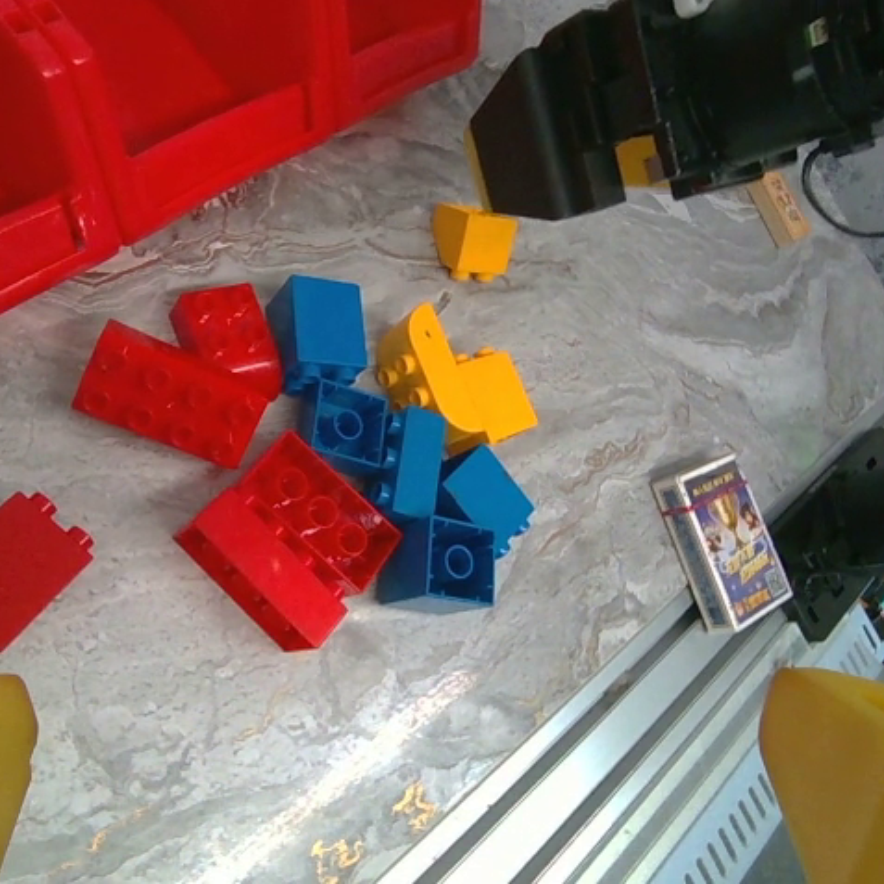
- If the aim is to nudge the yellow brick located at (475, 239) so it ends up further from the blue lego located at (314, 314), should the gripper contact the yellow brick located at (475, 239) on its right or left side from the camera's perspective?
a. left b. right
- a
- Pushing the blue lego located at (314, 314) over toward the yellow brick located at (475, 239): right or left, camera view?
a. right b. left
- a
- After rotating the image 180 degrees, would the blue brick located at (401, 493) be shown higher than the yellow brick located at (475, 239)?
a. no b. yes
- b
